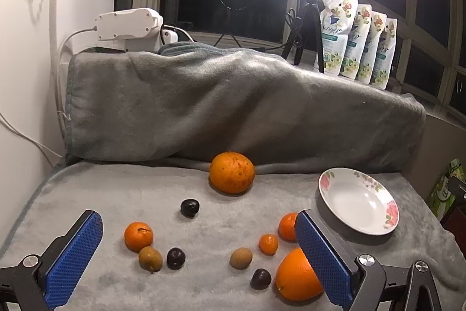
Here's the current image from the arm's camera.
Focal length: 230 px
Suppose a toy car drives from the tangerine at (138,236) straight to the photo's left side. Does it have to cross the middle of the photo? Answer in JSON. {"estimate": "no"}
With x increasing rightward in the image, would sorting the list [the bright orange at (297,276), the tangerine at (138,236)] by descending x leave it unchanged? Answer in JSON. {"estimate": "yes"}
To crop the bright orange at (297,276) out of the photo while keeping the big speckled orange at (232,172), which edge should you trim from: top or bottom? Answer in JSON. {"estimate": "bottom"}
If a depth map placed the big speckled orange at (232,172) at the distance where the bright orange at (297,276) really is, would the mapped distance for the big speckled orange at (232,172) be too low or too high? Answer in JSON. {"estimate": "too low"}
